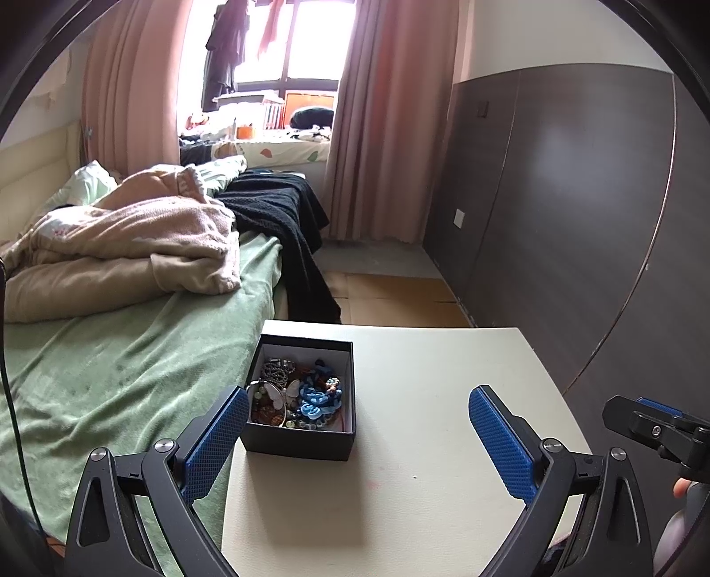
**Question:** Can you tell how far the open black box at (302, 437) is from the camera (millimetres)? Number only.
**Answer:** 205

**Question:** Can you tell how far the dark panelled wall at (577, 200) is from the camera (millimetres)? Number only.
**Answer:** 555

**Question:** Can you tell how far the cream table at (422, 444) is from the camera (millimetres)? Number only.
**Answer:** 258

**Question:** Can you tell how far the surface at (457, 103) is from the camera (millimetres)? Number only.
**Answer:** 1171

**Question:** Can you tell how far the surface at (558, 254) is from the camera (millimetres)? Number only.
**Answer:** 662

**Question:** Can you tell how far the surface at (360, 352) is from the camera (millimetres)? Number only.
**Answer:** 361

